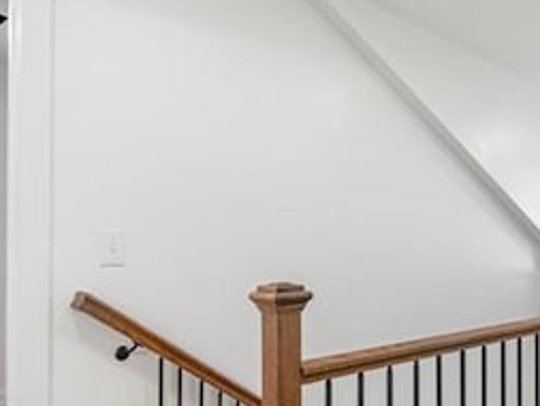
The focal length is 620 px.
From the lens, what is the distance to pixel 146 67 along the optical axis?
2438mm

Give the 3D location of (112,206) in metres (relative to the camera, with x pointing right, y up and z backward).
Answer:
(-0.53, -0.02, -2.33)

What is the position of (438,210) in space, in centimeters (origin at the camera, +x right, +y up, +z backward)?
(98, -4, -342)

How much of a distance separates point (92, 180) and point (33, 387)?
700mm

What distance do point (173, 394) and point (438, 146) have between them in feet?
6.56

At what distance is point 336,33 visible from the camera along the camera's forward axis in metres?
3.03

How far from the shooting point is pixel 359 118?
309 cm

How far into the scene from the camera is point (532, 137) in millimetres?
4049

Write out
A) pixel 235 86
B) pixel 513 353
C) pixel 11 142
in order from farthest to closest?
pixel 513 353 → pixel 235 86 → pixel 11 142

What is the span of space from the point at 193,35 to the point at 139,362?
1.26m

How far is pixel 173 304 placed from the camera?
246 cm

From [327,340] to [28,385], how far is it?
1.26m

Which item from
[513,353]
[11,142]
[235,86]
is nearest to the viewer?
[11,142]

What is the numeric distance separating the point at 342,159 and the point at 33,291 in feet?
4.80

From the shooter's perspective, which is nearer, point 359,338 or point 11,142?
point 11,142

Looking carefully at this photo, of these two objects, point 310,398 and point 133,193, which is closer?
point 133,193

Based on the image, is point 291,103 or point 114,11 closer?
point 114,11

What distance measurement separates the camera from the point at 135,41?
242cm

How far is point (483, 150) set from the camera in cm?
361

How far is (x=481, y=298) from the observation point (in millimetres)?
3628

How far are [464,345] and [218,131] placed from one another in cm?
138

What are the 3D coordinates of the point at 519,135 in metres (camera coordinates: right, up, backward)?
(1.70, 0.46, -3.95)

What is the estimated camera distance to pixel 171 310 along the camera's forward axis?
2451mm
